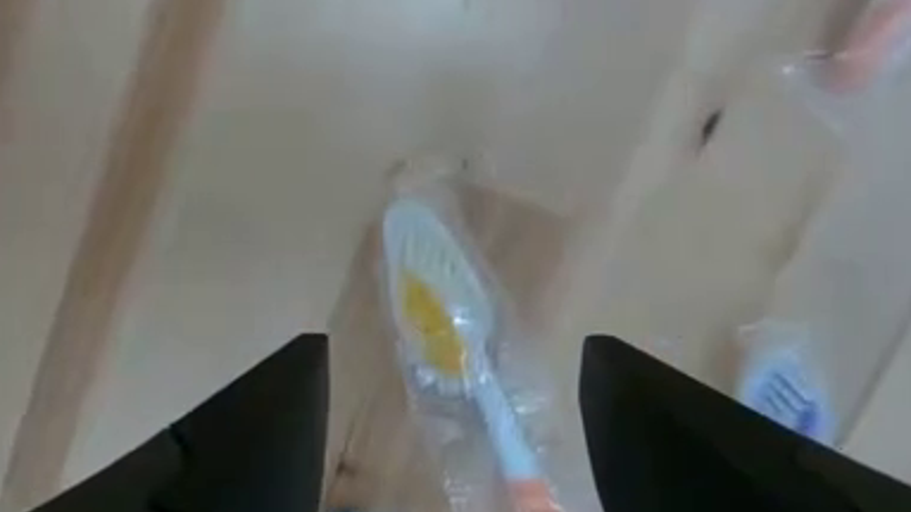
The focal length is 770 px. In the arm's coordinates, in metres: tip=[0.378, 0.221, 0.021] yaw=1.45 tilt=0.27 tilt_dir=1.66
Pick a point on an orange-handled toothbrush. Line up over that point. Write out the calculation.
Orange-handled toothbrush: pixel (460, 370)
Going straight down, the gripper lands at: (399, 290)
Error right in the picture: about 0.012 m
Error up in the picture: about -0.018 m
Picture right, in the arm's axes = (cos(yaw), sin(yaw)) = (cos(1.45), sin(1.45)) = (0.121, 0.993)
Picture up, in the arm's axes = (-sin(yaw), cos(yaw)) = (-0.993, 0.121)
Move = error right * picture right + error up * picture up = 0.012 * (0.121, 0.993) + (-0.018) * (-0.993, 0.121) = (0.019, 0.010) m
Goal = tip + move = (0.378, 0.221) + (0.019, 0.010) = (0.397, 0.231) m
Length of the move = sqrt(0.019^2 + 0.010^2) = 0.021 m
Lined up before the move (within 0.02 m)? 0.021 >= 0.02, so no
